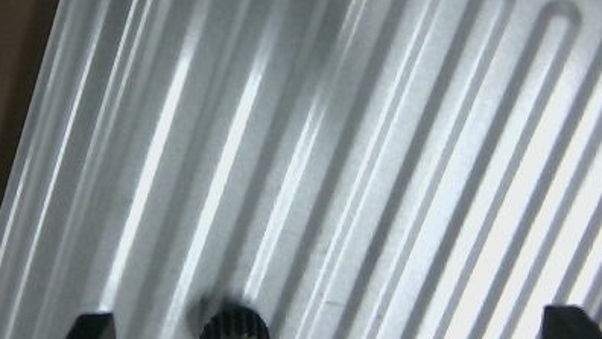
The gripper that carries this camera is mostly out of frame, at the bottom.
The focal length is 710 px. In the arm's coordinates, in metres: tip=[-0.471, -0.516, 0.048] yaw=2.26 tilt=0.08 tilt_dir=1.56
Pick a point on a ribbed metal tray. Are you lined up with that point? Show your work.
Ribbed metal tray: pixel (382, 90)
Where the gripper would land: (302, 240)
Error right in the image ~ 0.023 m
Error up in the image ~ 0.044 m
Image right, in the arm's axes = (cos(yaw), sin(yaw)) = (cos(2.26), sin(2.26)) = (-0.636, 0.772)
Image up, in the arm's axes = (-sin(yaw), cos(yaw)) = (-0.772, -0.636)
Move = error right * image right + error up * image up = 0.023 * (-0.636, 0.772) + 0.044 * (-0.772, -0.636) = (-0.049, -0.010) m
Goal = tip + move = (-0.471, -0.516) + (-0.049, -0.010) = (-0.520, -0.526) m
Length of the move = sqrt((-0.049)**2 + (-0.010)**2) = 0.050 m
Lined up (within 0.02 m)? 0.050 >= 0.02, so no
